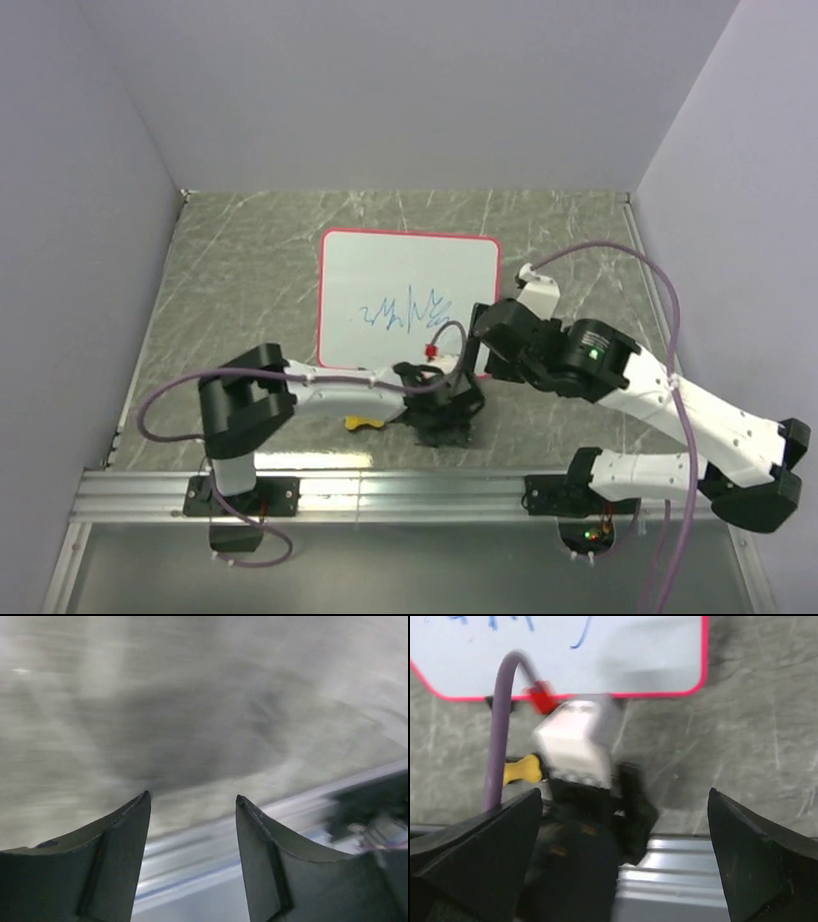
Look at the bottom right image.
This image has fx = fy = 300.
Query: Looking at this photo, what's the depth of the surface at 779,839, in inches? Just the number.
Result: 3.3
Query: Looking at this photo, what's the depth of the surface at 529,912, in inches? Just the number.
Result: 5.3
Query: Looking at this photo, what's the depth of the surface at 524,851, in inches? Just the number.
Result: 5.2
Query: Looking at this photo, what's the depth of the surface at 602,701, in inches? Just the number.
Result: 9.3
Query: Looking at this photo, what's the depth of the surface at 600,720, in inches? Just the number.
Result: 8.9
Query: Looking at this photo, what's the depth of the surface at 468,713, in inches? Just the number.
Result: 17.0
